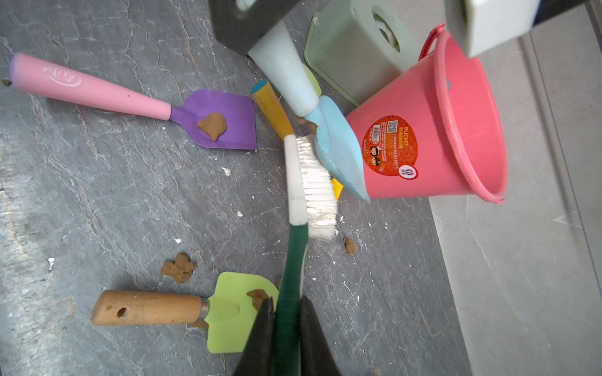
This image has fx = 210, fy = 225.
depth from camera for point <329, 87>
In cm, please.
About 39.0 cm
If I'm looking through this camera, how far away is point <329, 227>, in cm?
About 11.6 cm
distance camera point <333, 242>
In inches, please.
About 13.4 in
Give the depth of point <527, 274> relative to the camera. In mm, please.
About 458 mm
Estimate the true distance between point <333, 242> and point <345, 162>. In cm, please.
About 21.8 cm
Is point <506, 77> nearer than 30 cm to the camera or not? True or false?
False
